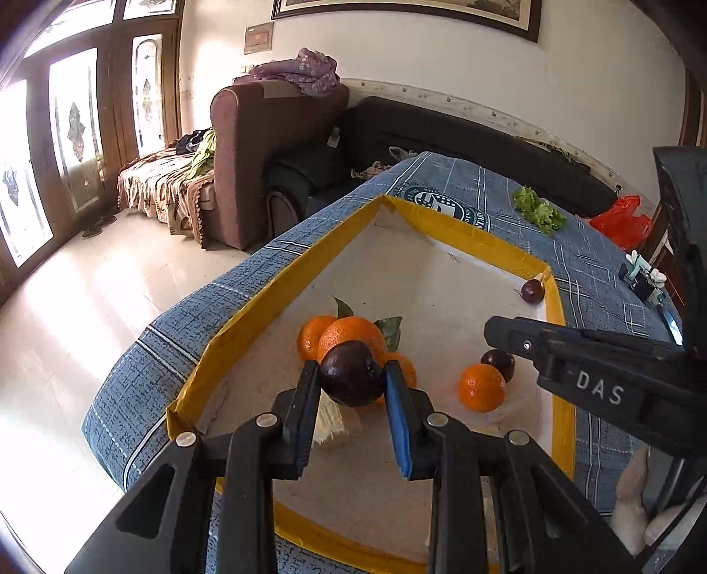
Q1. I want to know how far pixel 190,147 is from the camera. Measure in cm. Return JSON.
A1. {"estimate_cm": 162.1}

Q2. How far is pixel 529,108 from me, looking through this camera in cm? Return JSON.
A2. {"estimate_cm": 106.4}

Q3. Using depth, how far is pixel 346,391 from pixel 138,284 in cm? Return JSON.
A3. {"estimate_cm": 161.5}

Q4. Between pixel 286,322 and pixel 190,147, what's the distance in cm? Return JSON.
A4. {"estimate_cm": 222.8}

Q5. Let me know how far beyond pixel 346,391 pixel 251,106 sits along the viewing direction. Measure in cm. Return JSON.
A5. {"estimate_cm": 78.9}

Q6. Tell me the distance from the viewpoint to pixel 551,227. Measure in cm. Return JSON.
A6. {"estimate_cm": 44.5}

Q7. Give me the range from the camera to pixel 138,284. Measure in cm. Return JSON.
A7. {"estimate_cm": 118.2}

